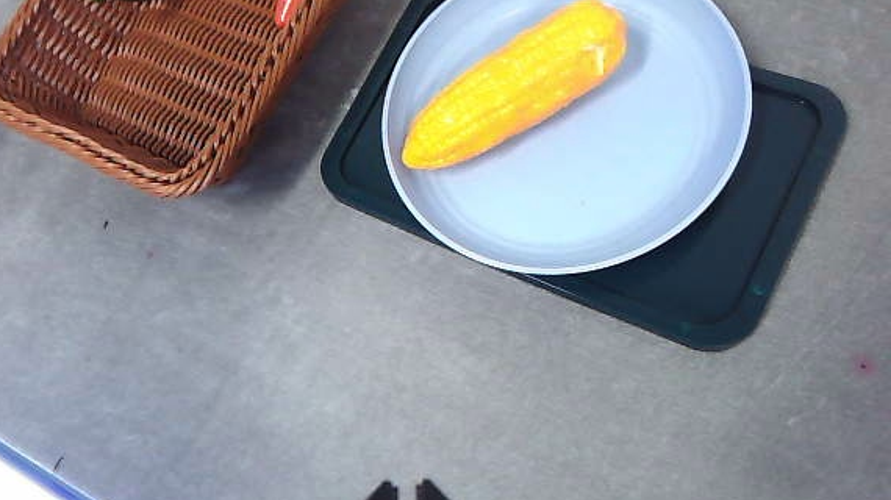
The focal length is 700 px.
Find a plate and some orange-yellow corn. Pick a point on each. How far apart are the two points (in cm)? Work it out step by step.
Plate: pixel (594, 186), depth ≈ 39.8 cm
Orange-yellow corn: pixel (566, 53), depth ≈ 37.5 cm
Gap across the image ≈ 6.9 cm
Depth gap = 39.8 - 37.5 = 2.3 cm
Total distance = sqrt(gap across the image^2 + depth gap^2) = sqrt(6.9^2 + 2.3^2) = 7.3 cm
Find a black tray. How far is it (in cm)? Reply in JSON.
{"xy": [697, 291], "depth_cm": 37.1}
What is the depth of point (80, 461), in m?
0.43
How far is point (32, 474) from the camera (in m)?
0.44
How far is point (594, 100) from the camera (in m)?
0.41
